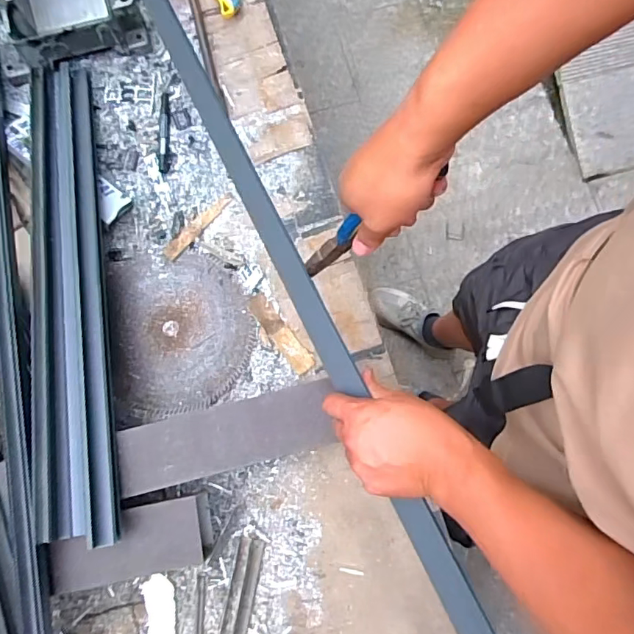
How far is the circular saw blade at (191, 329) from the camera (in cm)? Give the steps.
Opposite edges: (152, 254), (152, 423)
Real span ≈ 24.8 cm
Apparent span = 423 - 254 = 169 px
Focal length ≈ 500 px
Distance from the camera = focal length * real span / apparent span = 500 * 24.8 / 169 = 73.4 cm
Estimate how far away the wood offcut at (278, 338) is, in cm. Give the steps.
Opposite edges: (251, 296), (310, 371)
Real span ≈ 13.8 cm
Apparent span = sqrt((310 - 251)^2 + (371 - 296)^2) = 95 px
Distance from the camera = focal length * real span / apparent span = 500 * 13.8 / 95 = 72.6 cm
